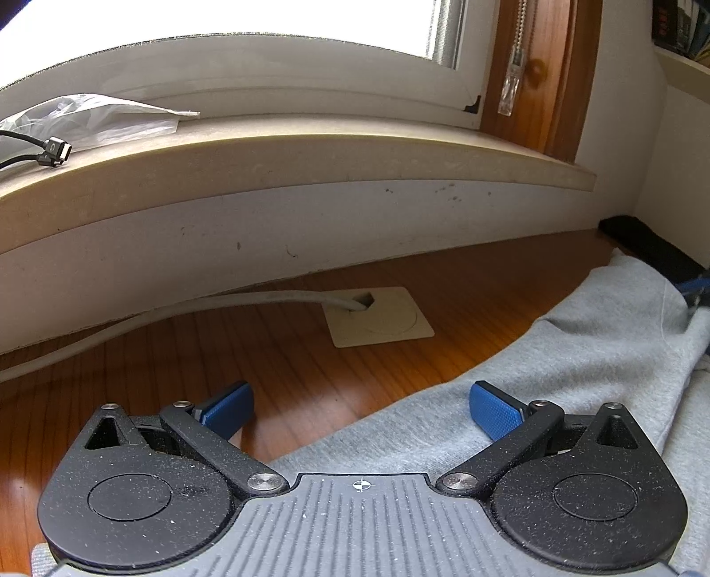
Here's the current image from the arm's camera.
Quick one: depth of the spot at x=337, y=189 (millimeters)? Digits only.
225
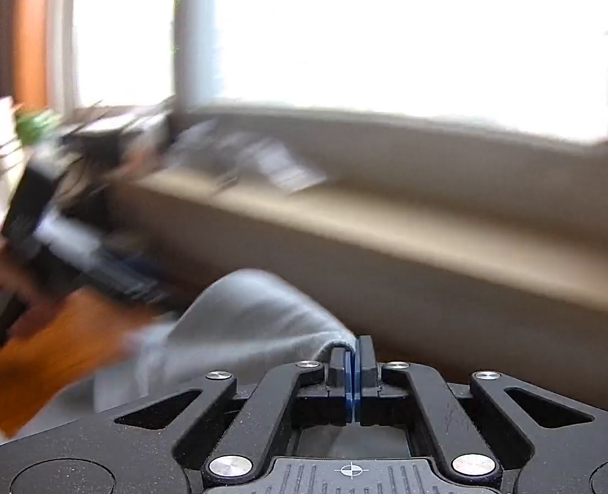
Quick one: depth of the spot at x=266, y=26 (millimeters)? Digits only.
511
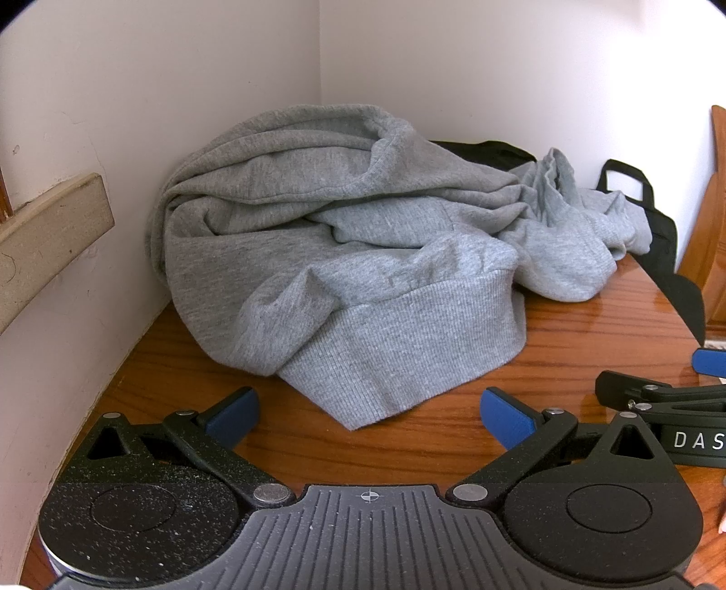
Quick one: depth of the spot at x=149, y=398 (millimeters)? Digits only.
137
